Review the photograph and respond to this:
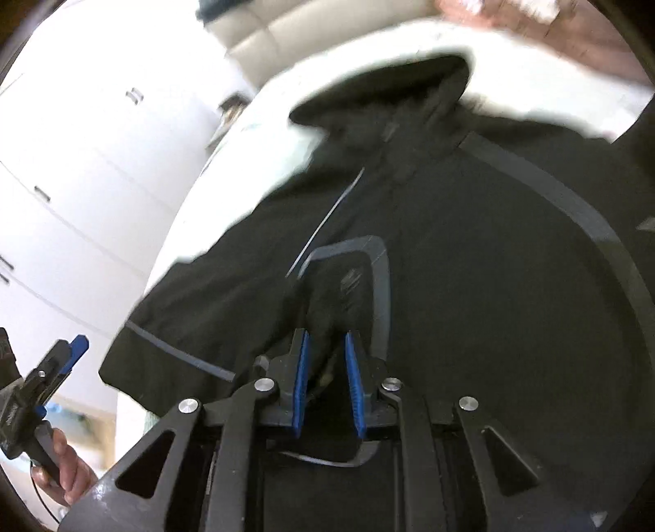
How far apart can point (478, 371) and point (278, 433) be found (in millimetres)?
112

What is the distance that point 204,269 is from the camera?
0.874 feet

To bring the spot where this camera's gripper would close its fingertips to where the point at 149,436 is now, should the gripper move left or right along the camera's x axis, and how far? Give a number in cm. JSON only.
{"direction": "left", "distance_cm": 5.5}

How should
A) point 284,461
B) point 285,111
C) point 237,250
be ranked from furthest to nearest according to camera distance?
point 285,111
point 237,250
point 284,461

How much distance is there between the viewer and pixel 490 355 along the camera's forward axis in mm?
118

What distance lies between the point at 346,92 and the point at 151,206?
51.65 inches

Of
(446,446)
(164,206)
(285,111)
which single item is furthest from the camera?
(164,206)

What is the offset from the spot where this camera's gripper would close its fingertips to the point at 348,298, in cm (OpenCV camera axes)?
(1.5, -1.7, 6.2)

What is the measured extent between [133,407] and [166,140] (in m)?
1.559

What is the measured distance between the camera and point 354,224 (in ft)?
0.732

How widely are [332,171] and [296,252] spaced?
10.3 centimetres

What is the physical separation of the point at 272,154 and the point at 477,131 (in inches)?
15.54

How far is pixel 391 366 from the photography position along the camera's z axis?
0.148 m

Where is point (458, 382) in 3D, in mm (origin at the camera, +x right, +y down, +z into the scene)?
(74, 63, 119)

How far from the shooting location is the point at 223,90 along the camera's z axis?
1.443m

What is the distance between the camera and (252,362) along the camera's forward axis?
17.6 centimetres

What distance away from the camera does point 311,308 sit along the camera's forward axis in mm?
201

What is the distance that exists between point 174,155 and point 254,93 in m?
0.756

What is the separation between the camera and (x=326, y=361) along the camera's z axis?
167mm

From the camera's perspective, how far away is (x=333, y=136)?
307mm

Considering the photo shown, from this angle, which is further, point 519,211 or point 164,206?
point 164,206

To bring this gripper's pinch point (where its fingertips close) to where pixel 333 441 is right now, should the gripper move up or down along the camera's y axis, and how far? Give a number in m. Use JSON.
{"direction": "down", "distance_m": 0.074}

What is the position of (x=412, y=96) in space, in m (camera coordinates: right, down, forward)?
(0.120, -0.251, 0.281)

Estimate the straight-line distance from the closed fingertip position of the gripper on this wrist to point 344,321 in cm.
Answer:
5.4

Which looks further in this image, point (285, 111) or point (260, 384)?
point (285, 111)

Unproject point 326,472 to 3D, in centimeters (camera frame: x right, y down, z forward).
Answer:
(-0.1, 13.1, 12.8)
